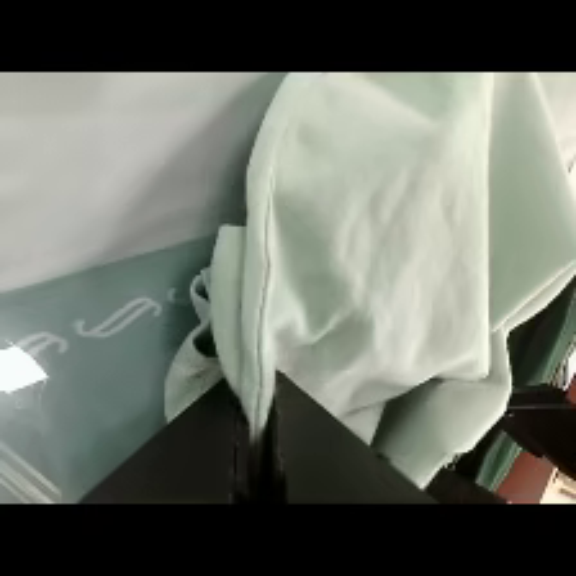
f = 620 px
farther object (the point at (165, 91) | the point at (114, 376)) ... point at (114, 376)
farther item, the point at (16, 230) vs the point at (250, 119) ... point at (250, 119)
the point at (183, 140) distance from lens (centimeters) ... 18
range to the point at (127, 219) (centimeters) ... 17
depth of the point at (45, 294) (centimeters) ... 16
